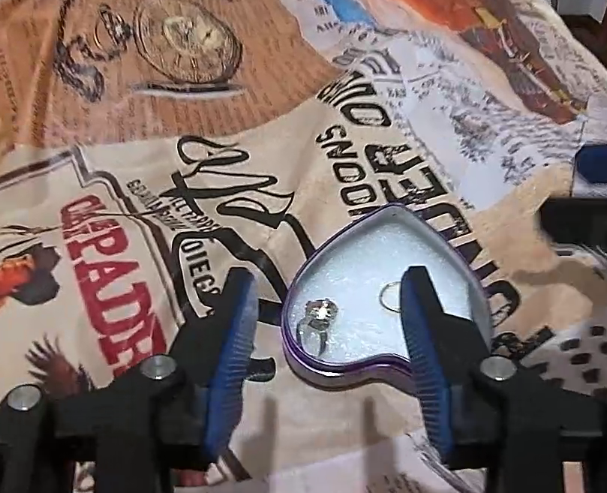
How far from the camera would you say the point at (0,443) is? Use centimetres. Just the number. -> 6.2
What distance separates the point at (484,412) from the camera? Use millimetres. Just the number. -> 76
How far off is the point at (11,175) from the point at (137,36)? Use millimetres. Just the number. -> 194
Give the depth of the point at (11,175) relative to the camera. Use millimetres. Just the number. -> 342
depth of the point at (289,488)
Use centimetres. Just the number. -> 19.3
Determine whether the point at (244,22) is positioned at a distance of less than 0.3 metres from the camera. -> No
